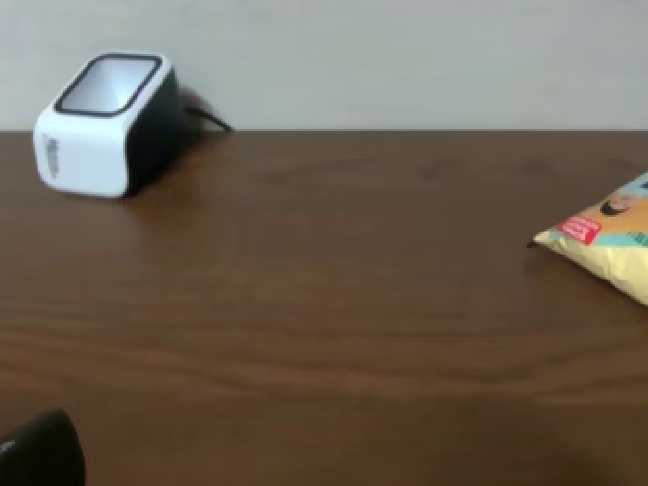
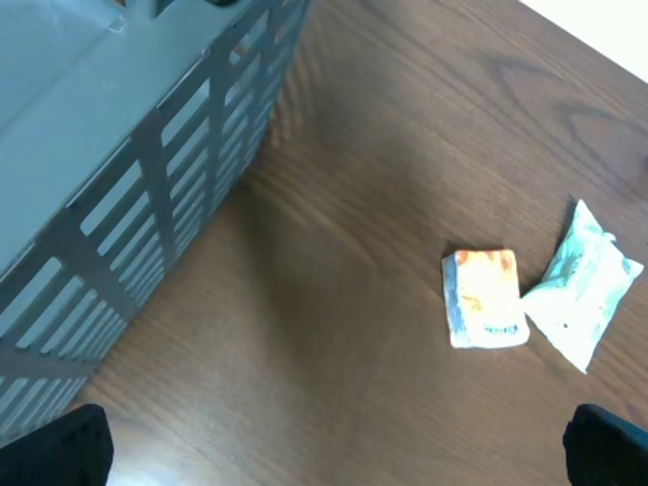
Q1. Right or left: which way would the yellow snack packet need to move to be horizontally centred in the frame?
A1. Left

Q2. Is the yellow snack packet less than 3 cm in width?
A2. Nope

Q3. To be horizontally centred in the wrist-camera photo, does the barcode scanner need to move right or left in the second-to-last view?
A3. Right

